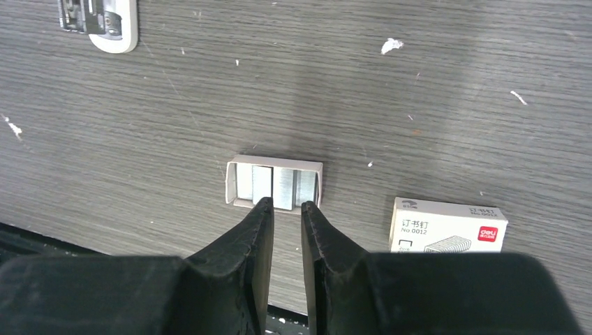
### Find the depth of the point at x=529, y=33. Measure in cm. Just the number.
13.2

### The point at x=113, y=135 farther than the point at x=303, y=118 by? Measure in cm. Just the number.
3.9

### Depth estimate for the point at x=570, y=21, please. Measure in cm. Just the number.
12.7

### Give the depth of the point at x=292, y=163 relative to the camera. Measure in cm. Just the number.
17.9

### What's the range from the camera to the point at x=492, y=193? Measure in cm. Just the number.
16.0

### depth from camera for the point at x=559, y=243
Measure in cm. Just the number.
16.1

